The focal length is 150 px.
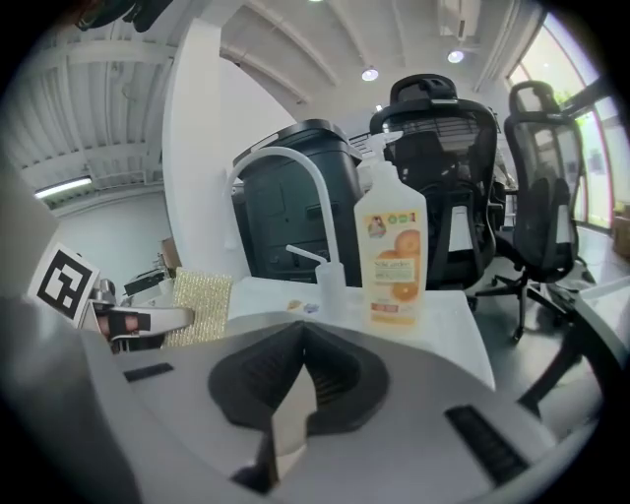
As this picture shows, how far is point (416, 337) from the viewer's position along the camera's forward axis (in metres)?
0.188

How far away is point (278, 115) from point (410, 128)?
2700mm

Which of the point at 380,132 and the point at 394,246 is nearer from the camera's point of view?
the point at 394,246

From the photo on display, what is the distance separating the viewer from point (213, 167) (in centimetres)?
51.7

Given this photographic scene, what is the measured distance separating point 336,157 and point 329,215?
1.213 ft

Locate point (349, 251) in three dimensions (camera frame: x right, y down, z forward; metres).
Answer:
(0.151, 0.002, 0.524)

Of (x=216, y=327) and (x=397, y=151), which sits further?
(x=397, y=151)

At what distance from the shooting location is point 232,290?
0.542m

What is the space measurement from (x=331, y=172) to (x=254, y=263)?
556 mm

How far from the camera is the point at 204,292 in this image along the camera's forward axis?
186 millimetres

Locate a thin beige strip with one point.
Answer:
[289,422]

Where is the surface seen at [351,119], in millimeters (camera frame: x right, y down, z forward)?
(1386, -4158, 3698)

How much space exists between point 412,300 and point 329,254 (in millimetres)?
374

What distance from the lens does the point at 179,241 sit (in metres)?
0.489

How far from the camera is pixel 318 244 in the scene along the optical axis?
21.69 inches

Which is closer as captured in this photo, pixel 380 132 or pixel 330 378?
pixel 330 378

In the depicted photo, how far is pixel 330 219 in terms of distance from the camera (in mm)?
250

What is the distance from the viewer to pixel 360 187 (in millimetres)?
551

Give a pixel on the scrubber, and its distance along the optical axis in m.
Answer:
[202, 305], 0.179 m
